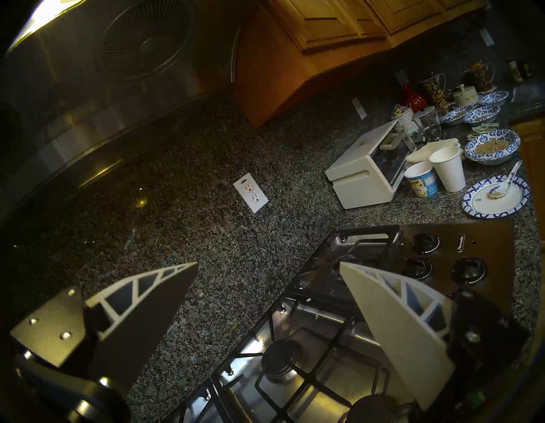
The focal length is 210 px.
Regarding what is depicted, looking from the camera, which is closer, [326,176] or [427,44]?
[326,176]

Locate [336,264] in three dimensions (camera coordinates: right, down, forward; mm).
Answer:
(189, 155, 571)

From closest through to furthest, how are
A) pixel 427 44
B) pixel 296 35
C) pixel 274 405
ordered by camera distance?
pixel 274 405
pixel 296 35
pixel 427 44

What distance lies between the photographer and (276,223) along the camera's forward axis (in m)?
0.681

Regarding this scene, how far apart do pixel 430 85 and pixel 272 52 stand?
1.247 m

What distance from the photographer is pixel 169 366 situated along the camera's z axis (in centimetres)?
46.3

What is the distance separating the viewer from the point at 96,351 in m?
0.047

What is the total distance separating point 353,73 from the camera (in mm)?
786

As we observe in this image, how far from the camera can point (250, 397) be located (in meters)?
0.359

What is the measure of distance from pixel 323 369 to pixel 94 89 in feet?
2.182

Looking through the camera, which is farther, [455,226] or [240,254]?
[240,254]

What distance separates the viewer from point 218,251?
1.882 ft

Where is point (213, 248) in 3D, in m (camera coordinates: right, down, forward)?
(-0.153, 0.108, 0.567)

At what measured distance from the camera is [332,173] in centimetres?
78.5

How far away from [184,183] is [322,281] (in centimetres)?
45.5

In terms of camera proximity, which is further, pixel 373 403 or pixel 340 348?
pixel 340 348

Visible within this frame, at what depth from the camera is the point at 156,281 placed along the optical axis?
78 millimetres

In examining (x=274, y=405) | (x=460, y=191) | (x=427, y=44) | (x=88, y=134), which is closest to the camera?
(x=274, y=405)

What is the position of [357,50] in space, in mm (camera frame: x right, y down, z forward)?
(285, -510, 589)

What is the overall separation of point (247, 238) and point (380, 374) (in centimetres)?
45.5

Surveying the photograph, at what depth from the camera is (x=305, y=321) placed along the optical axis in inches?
18.38

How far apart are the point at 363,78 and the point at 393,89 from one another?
0.398m

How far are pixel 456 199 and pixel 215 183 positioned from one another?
0.664m
